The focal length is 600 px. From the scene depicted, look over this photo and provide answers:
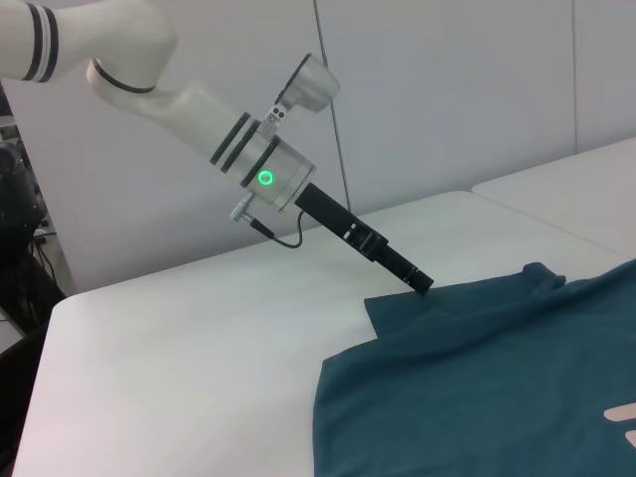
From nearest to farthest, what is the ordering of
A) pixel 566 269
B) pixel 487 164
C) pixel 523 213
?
pixel 566 269 < pixel 523 213 < pixel 487 164

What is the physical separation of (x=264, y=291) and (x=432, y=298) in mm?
197

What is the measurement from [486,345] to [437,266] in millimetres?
176

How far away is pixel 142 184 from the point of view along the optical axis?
0.792 metres

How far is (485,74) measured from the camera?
0.873m

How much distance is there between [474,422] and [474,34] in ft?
1.996

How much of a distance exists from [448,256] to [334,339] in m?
0.195

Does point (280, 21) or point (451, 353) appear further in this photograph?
point (280, 21)

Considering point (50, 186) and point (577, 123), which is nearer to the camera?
point (50, 186)

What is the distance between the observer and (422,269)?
66.3cm

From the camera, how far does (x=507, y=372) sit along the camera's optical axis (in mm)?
463

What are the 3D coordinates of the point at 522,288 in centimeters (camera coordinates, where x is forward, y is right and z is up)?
(57.4, 18.8, -4.6)

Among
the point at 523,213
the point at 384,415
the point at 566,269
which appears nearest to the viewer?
the point at 384,415

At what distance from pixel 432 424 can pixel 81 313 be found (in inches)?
18.31

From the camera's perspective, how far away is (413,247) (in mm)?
725

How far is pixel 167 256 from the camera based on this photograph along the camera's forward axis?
83.3cm

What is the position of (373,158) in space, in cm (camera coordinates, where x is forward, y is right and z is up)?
(86.6, 7.1, 11.8)

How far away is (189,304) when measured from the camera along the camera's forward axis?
688mm

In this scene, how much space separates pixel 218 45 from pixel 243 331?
0.372 meters

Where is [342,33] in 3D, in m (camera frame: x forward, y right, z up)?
(0.795, 0.024, 0.272)

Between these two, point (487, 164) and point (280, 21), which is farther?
point (487, 164)

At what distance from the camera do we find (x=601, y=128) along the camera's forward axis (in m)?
0.960

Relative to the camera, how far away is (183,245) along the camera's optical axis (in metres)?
0.834
